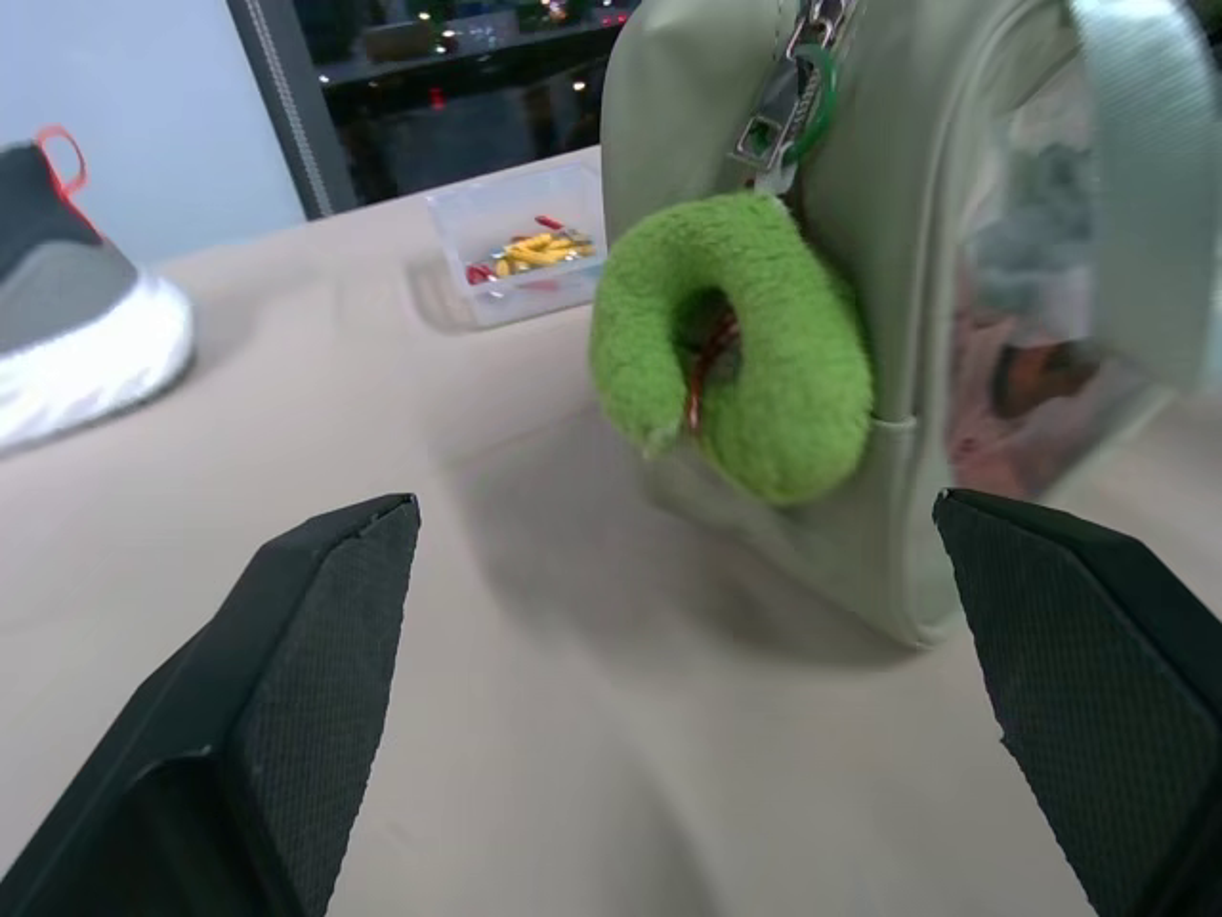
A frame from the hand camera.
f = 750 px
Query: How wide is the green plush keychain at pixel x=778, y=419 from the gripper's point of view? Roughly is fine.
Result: about 5 centimetres
